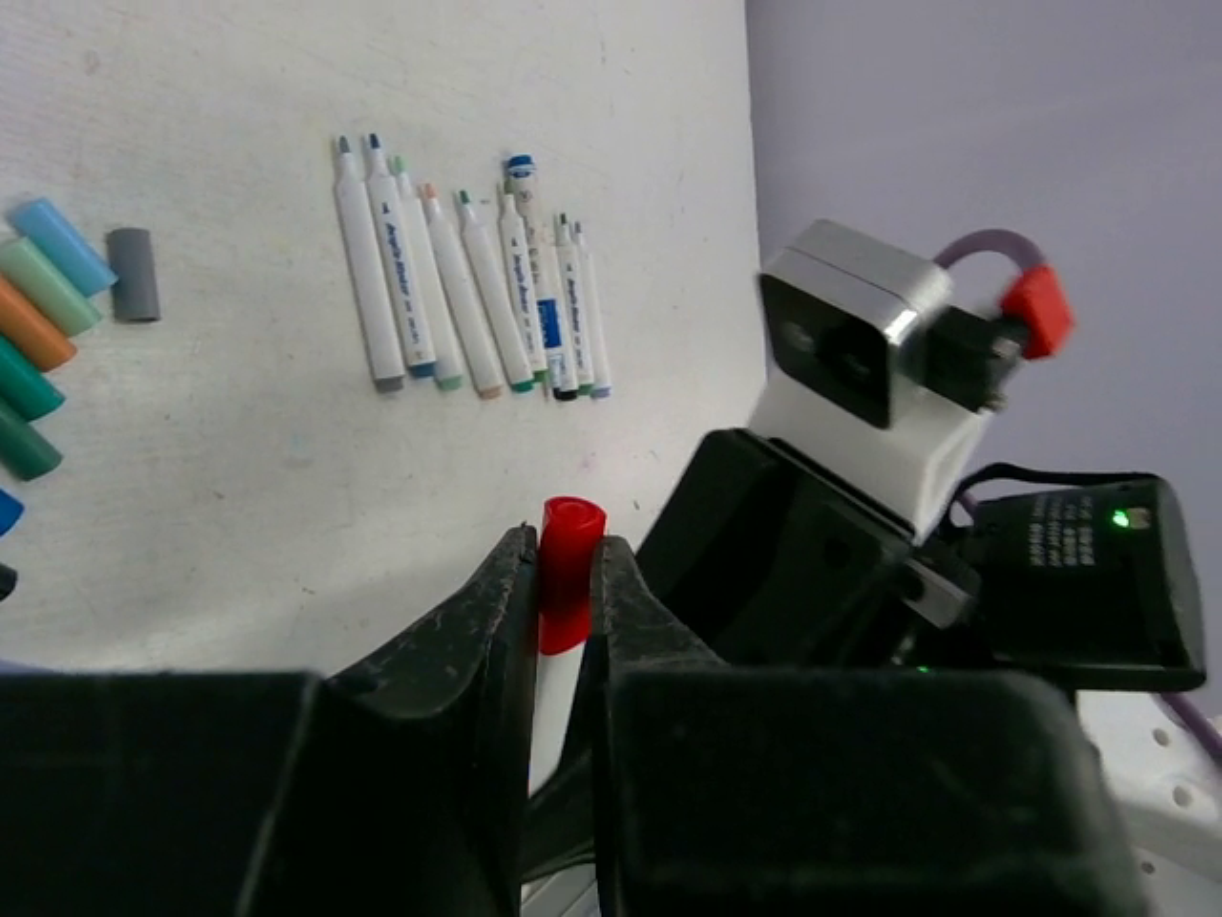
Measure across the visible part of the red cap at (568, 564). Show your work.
Real size ≈ 2.9 cm
Edge pixels: (557, 653), (577, 500)
Apparent size = √((577 − 557)² + (653 − 500)²) = 154 px
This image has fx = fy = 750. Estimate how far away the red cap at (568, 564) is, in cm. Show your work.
Distance = focal length × real size / apparent size = 750 × 2.9 / 154 = 14.1 cm
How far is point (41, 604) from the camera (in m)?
0.234
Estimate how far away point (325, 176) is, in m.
0.324
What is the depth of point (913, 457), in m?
0.190
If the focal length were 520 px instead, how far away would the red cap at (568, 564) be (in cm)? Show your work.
Distance = focal length × real size / apparent size = 520 × 2.9 / 154 = 9.8 cm
